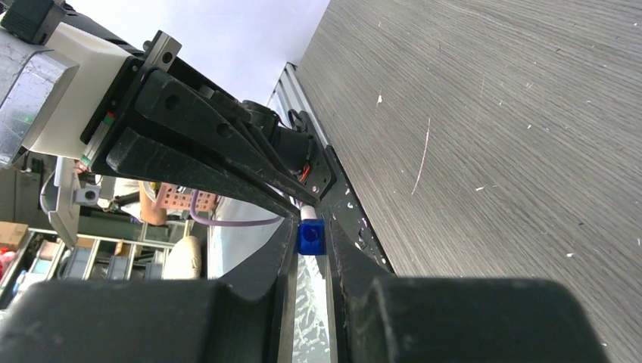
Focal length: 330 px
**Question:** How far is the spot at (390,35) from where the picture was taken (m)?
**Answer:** 0.420 m

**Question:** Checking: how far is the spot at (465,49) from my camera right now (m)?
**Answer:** 0.307 m

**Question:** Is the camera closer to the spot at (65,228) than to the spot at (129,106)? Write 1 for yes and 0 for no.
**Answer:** 0

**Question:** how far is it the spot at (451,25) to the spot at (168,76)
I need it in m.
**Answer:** 0.295 m

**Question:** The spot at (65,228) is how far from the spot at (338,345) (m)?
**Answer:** 0.870 m

